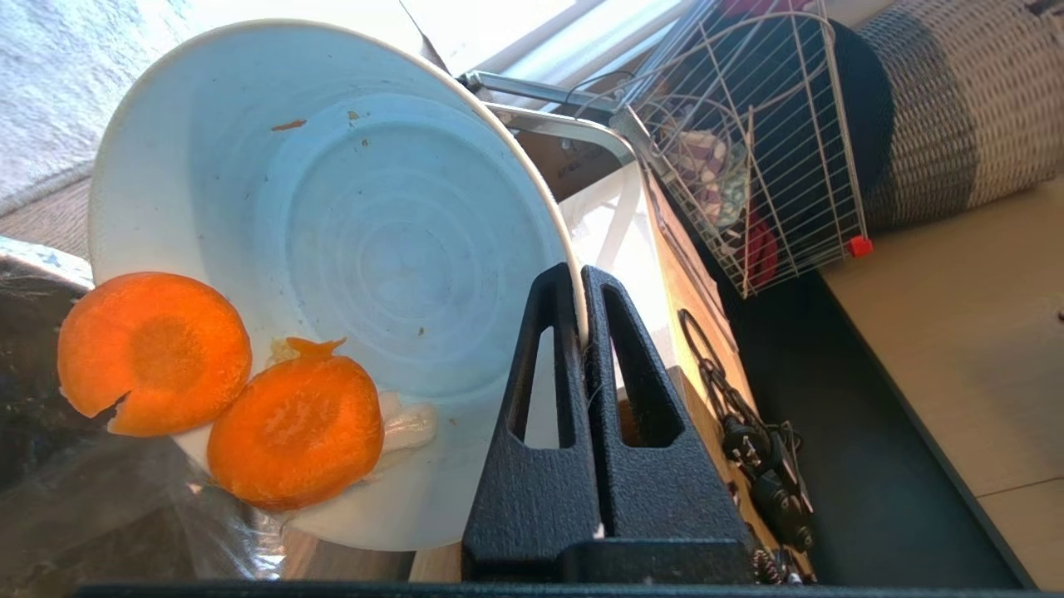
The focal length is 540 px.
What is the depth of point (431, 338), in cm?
16.7
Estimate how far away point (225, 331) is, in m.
0.14
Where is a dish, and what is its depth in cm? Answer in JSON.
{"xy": [365, 249], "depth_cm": 16.3}
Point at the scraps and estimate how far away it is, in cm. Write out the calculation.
Location: (225, 389)
Endpoints: (154, 272), (154, 436)
Apparent size = 436 - 272 = 164 px
True size ~ 4.2 cm
Distance from the camera = focal length * true size / apparent size = 540 * 4.2 / 164 = 13.8 cm
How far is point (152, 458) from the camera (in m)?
0.23
